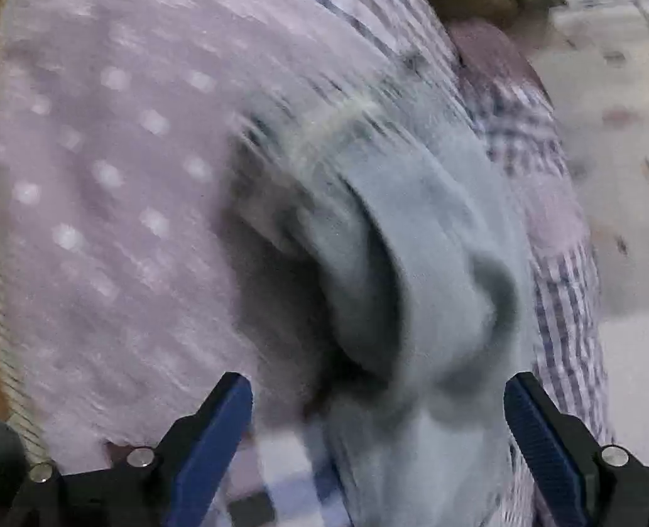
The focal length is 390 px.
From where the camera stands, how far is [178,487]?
0.063m

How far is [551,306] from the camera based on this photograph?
0.874 meters

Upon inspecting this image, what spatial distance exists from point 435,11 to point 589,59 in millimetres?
639

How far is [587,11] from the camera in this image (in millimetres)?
1040

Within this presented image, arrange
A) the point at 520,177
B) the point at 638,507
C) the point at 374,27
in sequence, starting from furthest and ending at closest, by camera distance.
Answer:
the point at 520,177 → the point at 374,27 → the point at 638,507

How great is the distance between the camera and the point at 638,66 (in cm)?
98.0

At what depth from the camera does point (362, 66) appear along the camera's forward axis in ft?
0.825

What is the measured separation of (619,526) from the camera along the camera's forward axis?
39 mm

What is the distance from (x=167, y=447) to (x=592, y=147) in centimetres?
156.5

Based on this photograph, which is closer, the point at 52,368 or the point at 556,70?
the point at 52,368

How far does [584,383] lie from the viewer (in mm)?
859

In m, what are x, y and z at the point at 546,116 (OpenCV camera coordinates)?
(0.556, -0.387, 0.822)

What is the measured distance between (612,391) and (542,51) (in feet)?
4.677

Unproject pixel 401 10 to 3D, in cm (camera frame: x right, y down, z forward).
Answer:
(7.5, -28.0, 35.5)

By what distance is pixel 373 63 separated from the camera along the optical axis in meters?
0.267

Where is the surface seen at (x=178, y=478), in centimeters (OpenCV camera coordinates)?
(-3.1, 4.2, 6.5)

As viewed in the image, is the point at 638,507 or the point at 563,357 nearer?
the point at 638,507

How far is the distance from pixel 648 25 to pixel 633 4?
11.4 centimetres

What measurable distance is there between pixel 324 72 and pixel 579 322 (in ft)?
3.174

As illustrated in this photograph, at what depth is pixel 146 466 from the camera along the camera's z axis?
6.6 centimetres

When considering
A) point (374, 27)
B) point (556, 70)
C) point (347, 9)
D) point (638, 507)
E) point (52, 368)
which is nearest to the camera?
point (638, 507)

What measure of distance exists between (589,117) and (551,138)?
0.529 metres

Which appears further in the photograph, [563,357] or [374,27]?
[563,357]
